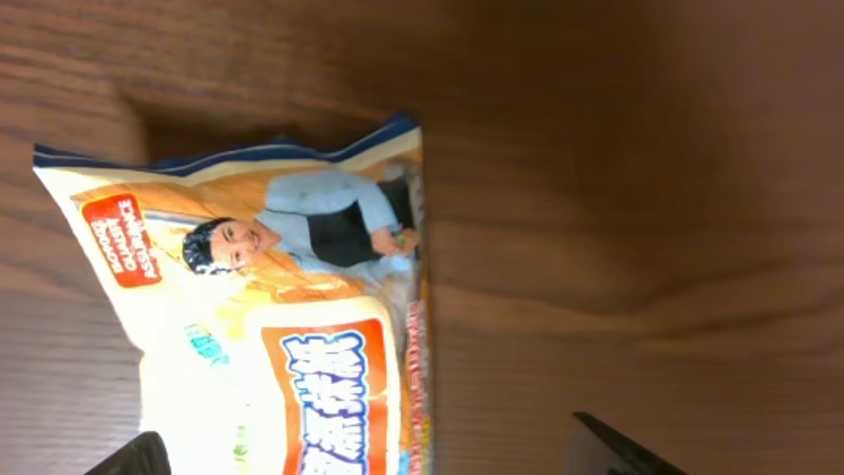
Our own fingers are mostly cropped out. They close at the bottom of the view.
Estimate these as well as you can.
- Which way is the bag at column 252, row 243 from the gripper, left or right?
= left
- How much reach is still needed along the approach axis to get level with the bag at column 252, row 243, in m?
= 0.072
